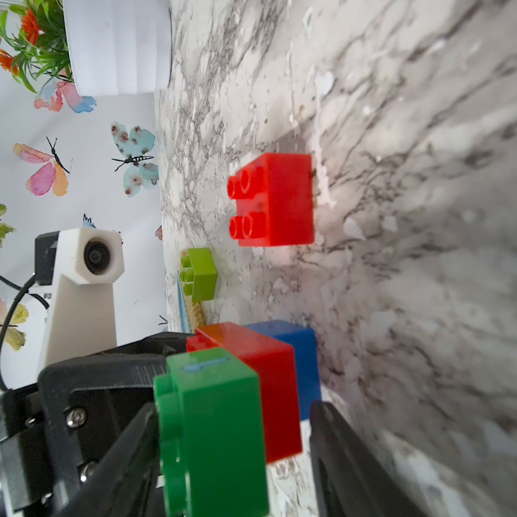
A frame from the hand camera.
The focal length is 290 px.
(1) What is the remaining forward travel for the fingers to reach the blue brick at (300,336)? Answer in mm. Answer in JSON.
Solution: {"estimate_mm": 26}
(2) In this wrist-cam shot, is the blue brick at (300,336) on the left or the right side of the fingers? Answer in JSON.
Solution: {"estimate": "right"}
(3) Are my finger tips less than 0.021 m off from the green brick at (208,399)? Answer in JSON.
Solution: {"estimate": false}
